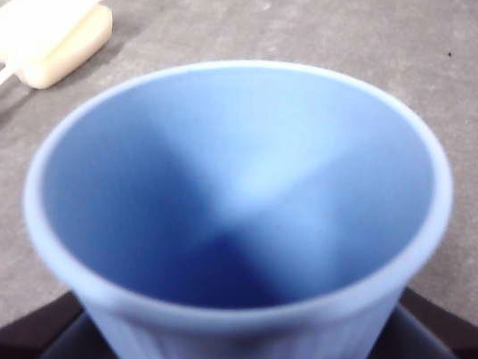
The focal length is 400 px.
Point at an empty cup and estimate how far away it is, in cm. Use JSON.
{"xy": [236, 217], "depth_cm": 12.4}
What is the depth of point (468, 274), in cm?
17.2
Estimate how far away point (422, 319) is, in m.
0.08
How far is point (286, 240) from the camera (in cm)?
12.4
